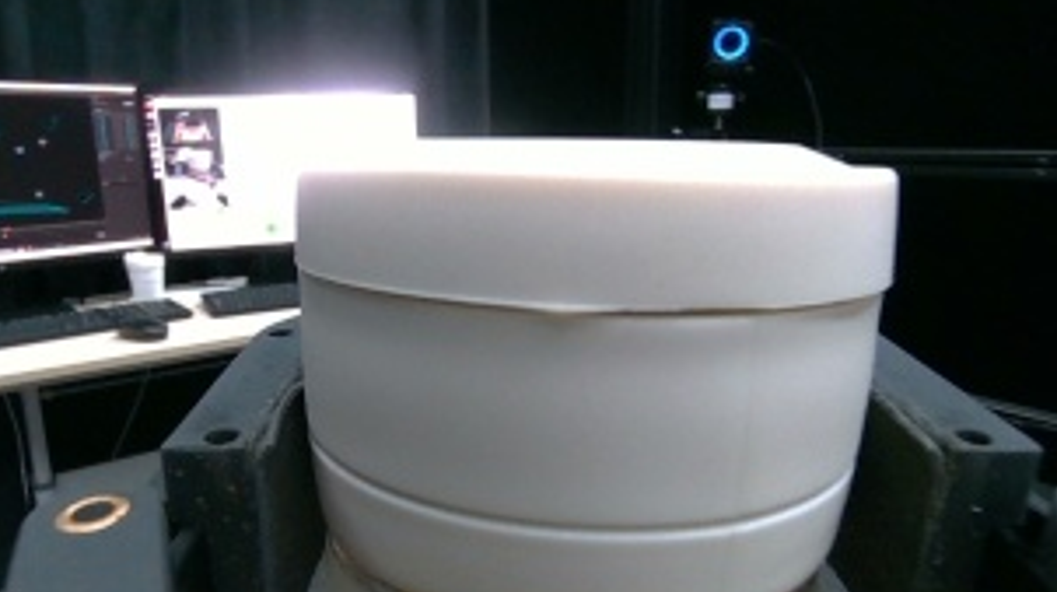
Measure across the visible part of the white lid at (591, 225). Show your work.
Physical span: about 5.3 cm
Endpoints: (299, 225), (894, 225)
Span in the image = 894 - 299 = 595 px
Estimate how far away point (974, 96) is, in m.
1.05
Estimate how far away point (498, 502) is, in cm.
6.4
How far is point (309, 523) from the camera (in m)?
0.09
